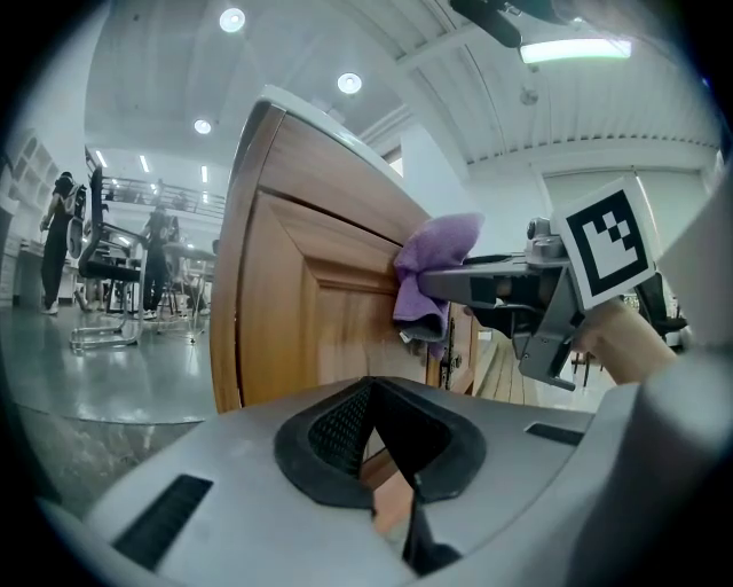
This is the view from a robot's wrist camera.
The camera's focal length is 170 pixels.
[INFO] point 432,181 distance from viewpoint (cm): 276
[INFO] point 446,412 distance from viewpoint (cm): 6
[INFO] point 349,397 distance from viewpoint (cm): 8
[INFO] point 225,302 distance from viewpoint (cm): 7
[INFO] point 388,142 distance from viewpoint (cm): 369
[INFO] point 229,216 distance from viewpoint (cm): 7
